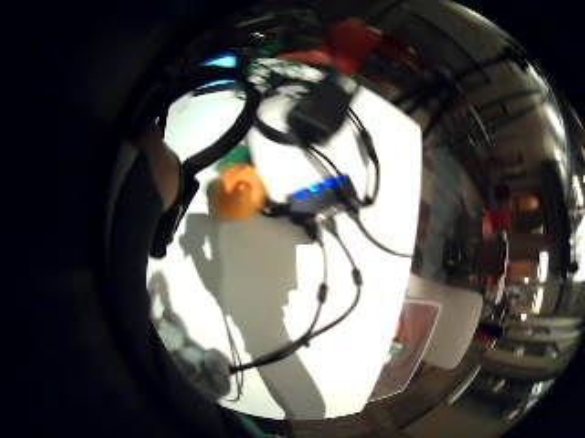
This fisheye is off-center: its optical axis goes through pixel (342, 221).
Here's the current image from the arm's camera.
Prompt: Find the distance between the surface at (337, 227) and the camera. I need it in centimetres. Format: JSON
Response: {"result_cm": 19.2}

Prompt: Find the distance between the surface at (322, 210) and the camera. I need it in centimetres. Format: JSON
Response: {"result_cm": 17.6}

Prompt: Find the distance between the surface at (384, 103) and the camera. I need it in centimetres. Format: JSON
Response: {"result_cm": 27.2}

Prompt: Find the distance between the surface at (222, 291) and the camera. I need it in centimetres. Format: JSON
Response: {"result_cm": 12.6}

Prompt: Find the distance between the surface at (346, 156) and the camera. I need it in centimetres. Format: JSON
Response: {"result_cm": 21.8}

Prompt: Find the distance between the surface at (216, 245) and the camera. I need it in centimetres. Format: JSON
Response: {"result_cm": 13.2}

